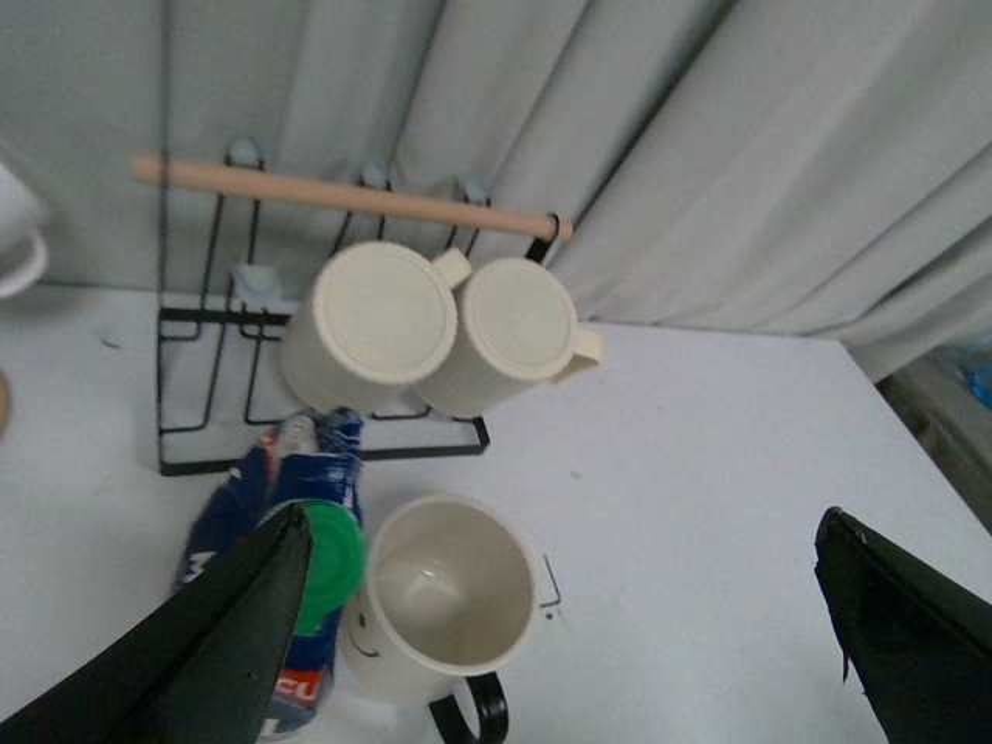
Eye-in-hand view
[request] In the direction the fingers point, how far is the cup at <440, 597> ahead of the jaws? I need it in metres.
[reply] 0.188 m ahead.
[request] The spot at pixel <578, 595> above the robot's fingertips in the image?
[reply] Nope.
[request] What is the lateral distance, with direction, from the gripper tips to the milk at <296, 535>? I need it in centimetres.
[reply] 3.9 cm to the left to line up with the milk at <296, 535>.
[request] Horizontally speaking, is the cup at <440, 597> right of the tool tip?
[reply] Nope.
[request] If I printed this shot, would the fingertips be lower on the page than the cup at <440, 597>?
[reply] Nope.
